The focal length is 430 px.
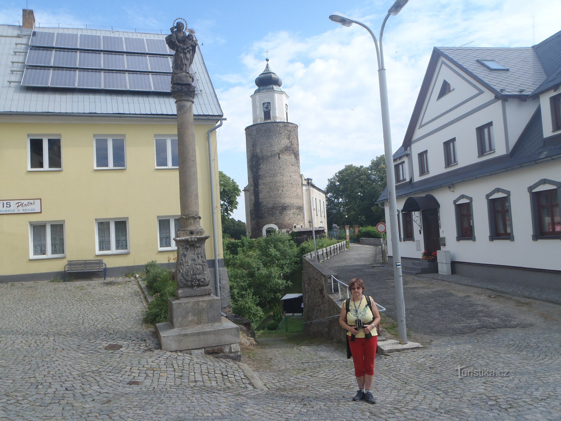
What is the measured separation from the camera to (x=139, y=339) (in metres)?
7.70

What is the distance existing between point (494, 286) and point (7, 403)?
539 inches

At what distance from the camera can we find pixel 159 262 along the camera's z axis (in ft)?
51.5

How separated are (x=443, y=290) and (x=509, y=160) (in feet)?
16.5

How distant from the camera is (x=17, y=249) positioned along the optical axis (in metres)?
14.5

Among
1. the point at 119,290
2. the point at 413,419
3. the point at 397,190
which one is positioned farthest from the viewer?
the point at 397,190

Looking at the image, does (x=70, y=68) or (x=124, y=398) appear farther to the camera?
(x=70, y=68)

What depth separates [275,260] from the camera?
88.7 ft

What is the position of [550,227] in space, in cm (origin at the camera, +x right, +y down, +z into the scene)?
(810, 50, 1299)

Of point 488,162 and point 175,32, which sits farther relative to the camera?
point 488,162

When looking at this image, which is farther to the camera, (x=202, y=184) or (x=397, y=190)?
(x=397, y=190)

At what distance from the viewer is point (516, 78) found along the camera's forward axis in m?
16.2

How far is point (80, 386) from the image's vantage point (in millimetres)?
5363

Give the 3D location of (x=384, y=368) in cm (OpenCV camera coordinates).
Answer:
(167, 254, 696)

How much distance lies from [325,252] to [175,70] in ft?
73.3

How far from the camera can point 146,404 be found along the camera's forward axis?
483 cm

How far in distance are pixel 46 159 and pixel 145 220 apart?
3.94 m

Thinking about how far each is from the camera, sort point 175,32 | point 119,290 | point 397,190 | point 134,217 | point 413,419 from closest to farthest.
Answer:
1. point 413,419
2. point 175,32
3. point 119,290
4. point 134,217
5. point 397,190

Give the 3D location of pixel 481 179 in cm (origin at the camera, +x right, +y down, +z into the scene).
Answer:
(746, -113, 1605)

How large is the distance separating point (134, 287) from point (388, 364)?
8.70 m

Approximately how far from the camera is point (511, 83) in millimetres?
15852

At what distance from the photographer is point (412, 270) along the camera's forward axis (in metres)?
20.0

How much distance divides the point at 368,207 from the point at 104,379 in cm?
6343
